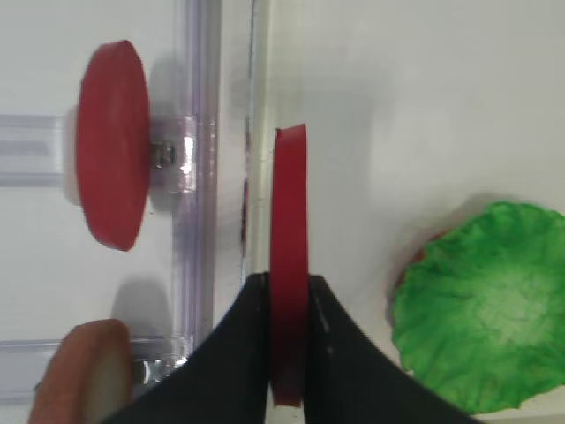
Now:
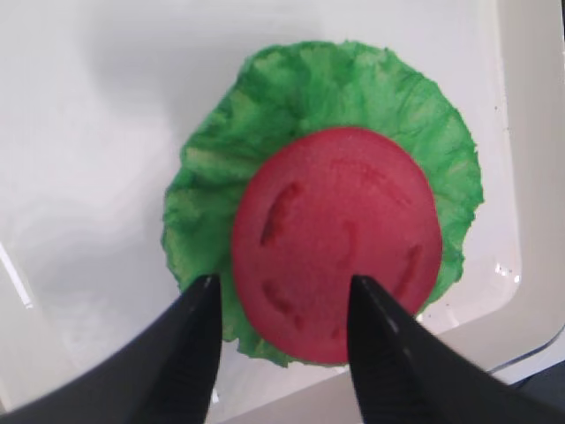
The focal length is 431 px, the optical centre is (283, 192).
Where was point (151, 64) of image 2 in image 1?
[414, 185]
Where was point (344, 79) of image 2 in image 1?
[541, 231]
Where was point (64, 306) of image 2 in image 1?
hidden
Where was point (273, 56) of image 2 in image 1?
[503, 207]
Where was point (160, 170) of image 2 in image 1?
[395, 249]
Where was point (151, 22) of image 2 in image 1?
[423, 161]
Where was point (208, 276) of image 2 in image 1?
on the gripper
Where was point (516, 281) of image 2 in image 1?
out of view
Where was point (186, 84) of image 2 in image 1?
[430, 201]
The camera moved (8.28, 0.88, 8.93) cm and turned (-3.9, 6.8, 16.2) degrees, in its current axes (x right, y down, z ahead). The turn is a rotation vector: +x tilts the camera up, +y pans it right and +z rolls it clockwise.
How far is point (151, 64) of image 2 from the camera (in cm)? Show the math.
Match in image 1: (414, 185)
Lens distortion: small
Without the rotation = (414, 185) rotated by (3.9, -6.8, -16.2) degrees = (350, 128)
Disparity in x = 350 - 151 = 199 px
Pixels from centre = 350 - 283 = 67 px
Depth = (focal length * move right - pixels from centre * move ahead) / disparity = (431 * 8.28 - 67 * 8.93) / 199 = (3568.68 - 598.31) / 199 = 2970.37 / 199 = 14.9 cm
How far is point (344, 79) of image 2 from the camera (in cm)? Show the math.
Match in image 1: (541, 231)
Lens distortion: small
Without the rotation = (541, 231) rotated by (3.9, -6.8, -16.2) degrees = (473, 138)
Disparity in x = 473 - 344 = 129 px
Pixels from centre = 473 - 283 = 190 px
Depth = (focal length * move right - pixels from centre * move ahead) / disparity = (431 * 8.28 - 190 * 8.93) / 129 = (3568.68 - 1696.7) / 129 = 1871.98 / 129 = 14.5 cm
